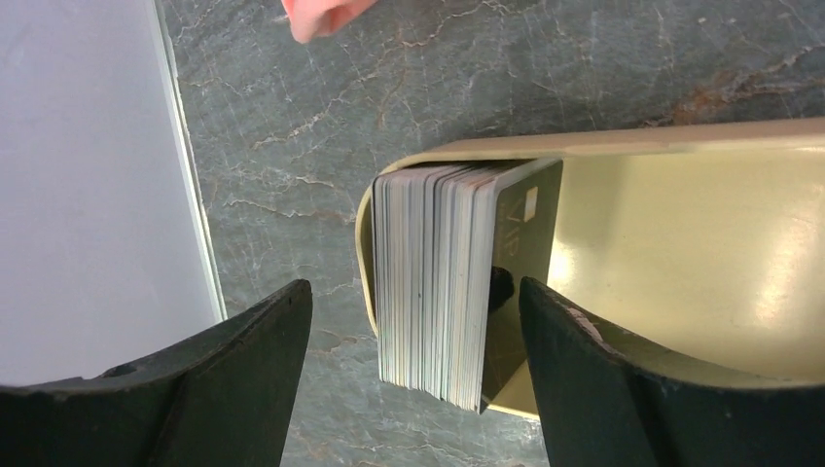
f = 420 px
Prompt: Find the left/right offset of the smooth tan oval dish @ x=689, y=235 relative to the tips of the gripper. Report lengths in m.
Response: 0.098 m right to line up with the smooth tan oval dish.

Prompt: How far ahead of the fingertips is the smooth tan oval dish, measured along the gripper's pointing direction? Report lengths in m.
Response: 0.013 m or so.

